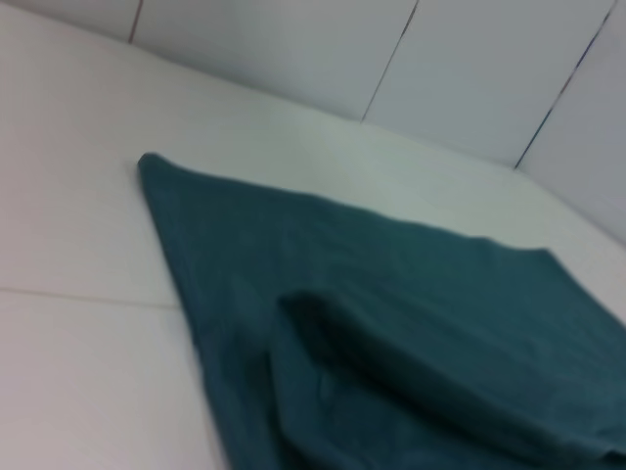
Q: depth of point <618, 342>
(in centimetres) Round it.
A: 60 cm or so.
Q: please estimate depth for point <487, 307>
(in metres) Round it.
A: Close to 0.55 m.
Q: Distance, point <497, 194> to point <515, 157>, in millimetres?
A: About 285 mm.
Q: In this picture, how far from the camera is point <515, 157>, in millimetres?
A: Looks like 1203 mm.
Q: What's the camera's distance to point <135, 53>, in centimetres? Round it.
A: The camera is 82 cm from point <135, 53>.
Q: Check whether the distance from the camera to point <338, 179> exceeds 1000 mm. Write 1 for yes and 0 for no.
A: 0
